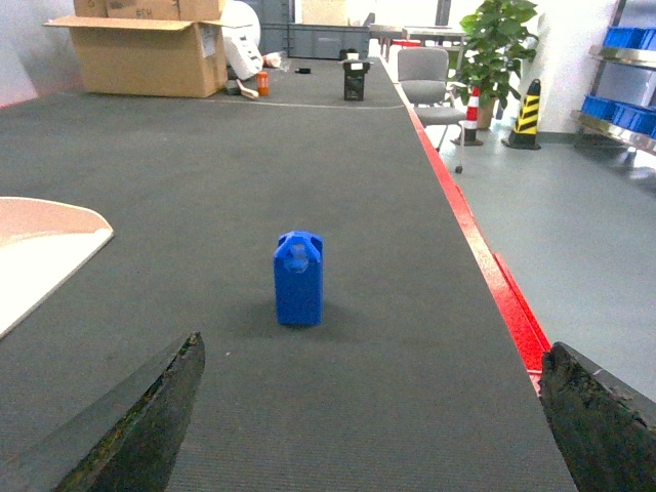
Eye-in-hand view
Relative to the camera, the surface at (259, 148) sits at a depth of 39.0 in.
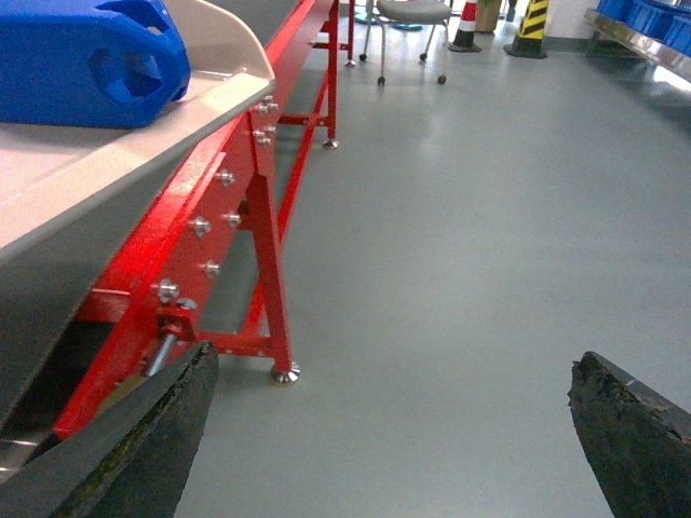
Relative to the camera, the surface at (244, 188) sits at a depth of 21.6 in.
